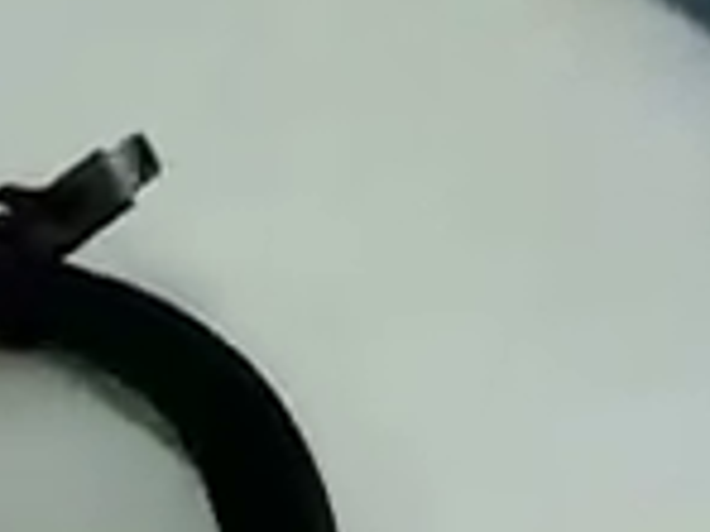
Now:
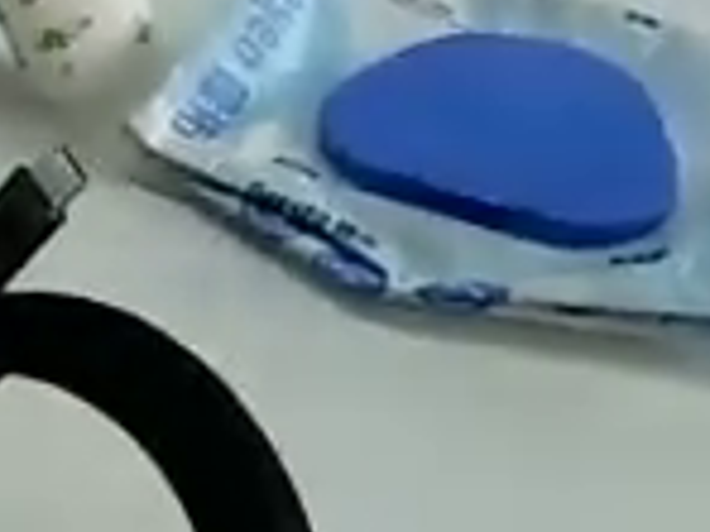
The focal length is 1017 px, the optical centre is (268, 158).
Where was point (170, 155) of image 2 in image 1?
out of view
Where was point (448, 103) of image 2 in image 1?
out of view
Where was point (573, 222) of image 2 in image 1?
out of view
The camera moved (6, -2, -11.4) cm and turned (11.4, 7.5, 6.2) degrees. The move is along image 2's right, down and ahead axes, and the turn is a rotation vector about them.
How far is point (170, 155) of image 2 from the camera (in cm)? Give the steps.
In image 1: out of view, so can't triangulate
Estimated depth ≈ 30.3 cm
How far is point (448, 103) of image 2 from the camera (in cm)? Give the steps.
In image 1: out of view, so can't triangulate
Estimated depth ≈ 29.9 cm
